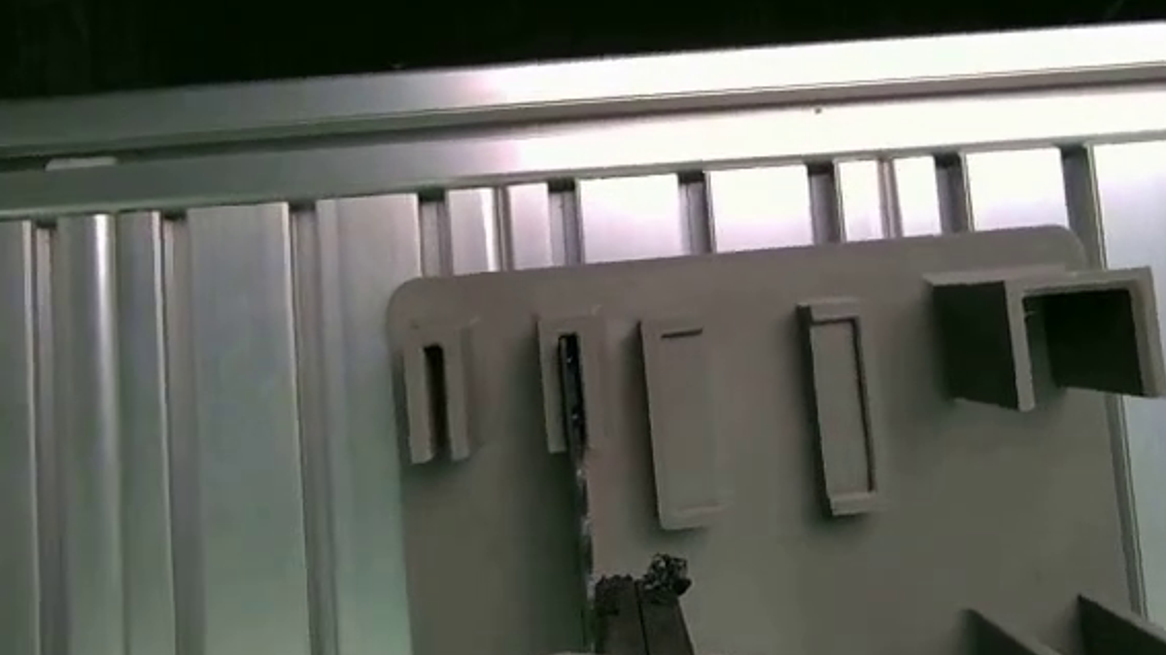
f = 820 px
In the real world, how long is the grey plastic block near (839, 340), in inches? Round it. About 2 inches, I think.
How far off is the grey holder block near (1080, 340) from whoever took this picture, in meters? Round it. The camera is 0.23 meters from the grey holder block near (1080, 340).
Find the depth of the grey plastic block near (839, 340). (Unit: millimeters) I'd say 231 millimeters.
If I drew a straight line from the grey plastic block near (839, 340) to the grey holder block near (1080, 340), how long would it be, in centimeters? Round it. Straight line: 7 centimeters.
